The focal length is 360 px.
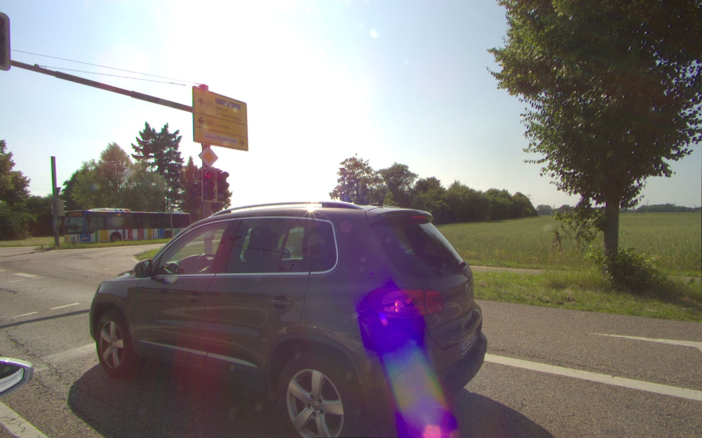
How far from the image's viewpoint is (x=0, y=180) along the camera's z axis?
37852mm

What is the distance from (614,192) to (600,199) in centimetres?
29

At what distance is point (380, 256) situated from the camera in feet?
7.62

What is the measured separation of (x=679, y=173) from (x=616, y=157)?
229 cm

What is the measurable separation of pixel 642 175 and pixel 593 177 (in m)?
0.92

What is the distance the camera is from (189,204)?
56795 millimetres

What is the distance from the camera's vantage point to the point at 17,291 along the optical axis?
28.2ft

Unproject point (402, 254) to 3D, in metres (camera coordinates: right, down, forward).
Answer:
(0.33, 0.18, 2.34)

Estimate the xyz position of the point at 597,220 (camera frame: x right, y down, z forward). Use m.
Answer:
(5.53, -0.12, 8.08)

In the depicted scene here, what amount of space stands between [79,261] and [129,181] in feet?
111

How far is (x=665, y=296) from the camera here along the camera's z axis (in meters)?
7.41

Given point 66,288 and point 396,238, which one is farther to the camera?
point 66,288

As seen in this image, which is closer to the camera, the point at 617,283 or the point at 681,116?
the point at 681,116

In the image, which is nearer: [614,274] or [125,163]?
[614,274]

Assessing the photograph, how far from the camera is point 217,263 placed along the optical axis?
2977mm

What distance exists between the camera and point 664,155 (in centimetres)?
705

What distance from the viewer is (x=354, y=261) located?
7.70 ft

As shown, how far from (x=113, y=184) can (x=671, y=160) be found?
1955 inches

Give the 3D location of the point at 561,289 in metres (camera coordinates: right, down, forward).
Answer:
(4.70, 1.38, 8.02)

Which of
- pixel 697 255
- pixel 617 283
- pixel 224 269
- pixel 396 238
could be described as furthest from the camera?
pixel 697 255

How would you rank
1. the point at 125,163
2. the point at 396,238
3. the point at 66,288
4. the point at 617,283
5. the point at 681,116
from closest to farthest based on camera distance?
the point at 396,238
the point at 681,116
the point at 617,283
the point at 66,288
the point at 125,163

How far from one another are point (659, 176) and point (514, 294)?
415 centimetres

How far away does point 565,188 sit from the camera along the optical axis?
8.54m
